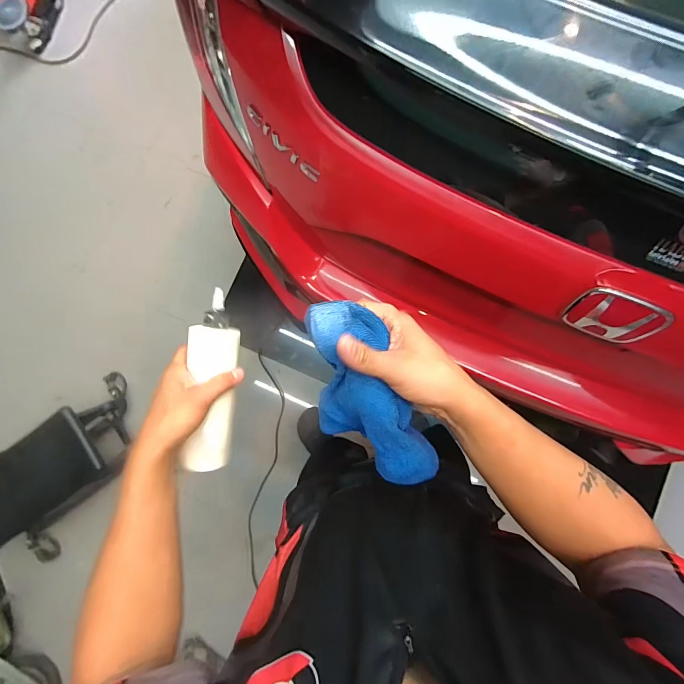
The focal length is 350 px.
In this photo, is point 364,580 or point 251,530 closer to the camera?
point 364,580

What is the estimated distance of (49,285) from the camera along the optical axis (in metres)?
1.608

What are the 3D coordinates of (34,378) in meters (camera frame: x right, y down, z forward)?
(-1.295, 0.154, 1.490)

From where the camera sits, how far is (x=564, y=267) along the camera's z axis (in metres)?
0.439

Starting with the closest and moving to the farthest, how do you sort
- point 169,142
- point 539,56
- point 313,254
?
point 539,56 < point 313,254 < point 169,142

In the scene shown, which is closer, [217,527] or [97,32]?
[217,527]

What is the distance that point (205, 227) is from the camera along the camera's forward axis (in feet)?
5.204

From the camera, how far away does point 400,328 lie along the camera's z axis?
1.071ft

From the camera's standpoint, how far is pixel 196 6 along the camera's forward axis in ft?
1.812

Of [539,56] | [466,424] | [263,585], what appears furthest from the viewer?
[539,56]

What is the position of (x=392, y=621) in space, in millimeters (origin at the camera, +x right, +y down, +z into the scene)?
(36, 198, 248)

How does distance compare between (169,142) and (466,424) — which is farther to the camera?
(169,142)

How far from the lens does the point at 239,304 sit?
1450 mm

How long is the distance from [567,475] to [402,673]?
208 millimetres

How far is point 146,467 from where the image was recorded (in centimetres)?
36.5

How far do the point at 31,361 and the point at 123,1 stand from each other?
5.136 feet

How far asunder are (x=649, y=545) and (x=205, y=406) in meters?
0.443

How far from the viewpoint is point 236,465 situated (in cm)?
129.7

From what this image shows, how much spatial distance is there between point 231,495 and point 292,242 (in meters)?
0.966

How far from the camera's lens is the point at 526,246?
450 mm

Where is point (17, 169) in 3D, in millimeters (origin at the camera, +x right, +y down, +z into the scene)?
(-1547, -820, 1698)

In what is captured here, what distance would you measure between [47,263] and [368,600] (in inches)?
80.55

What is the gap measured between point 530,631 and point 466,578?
0.236 feet
